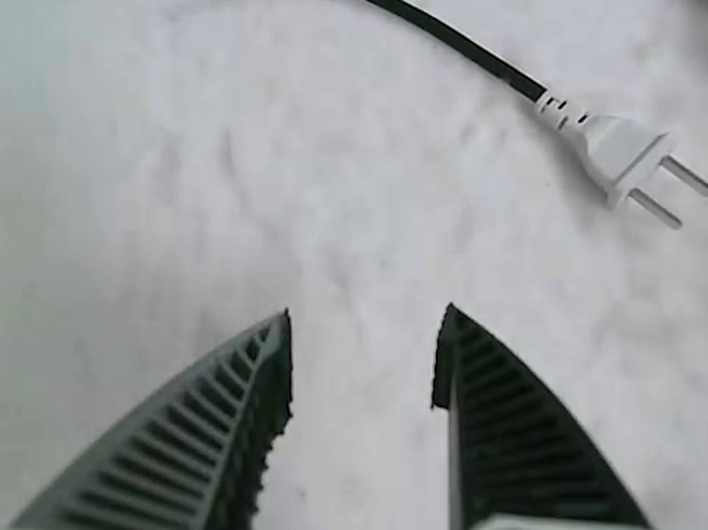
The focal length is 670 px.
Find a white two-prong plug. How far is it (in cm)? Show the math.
Pixel: (620, 154)
Edge pixels: (591, 177), (650, 130)
Apparent size = sqrt((650 - 591)^2 + (177 - 130)^2) = 75 px
Actual size ≈ 2.0 cm
Distance from the camera = focal length * actual size / apparent size = 670 * 2.0 / 75 = 17.9 cm
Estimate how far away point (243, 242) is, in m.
0.20
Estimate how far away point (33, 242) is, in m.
0.21
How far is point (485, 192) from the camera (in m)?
0.20
